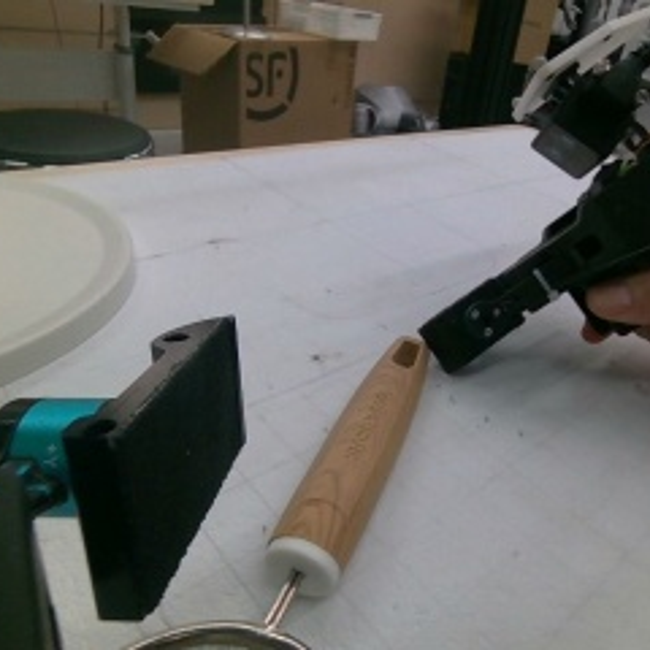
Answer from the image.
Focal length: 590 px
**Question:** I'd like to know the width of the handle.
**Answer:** About 2.2cm.

